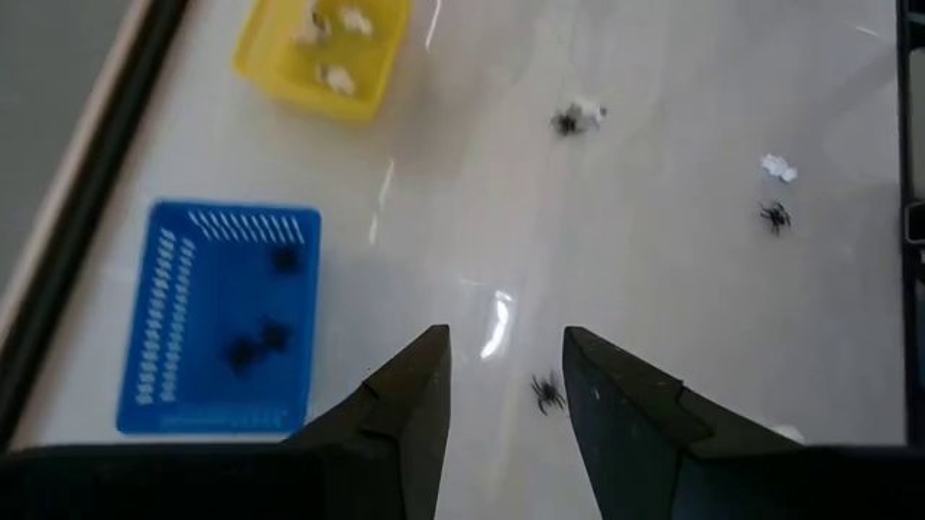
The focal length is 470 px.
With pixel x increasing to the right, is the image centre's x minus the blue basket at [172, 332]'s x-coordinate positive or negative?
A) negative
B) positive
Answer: B)
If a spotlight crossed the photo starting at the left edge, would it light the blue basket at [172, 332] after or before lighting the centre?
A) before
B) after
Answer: A)
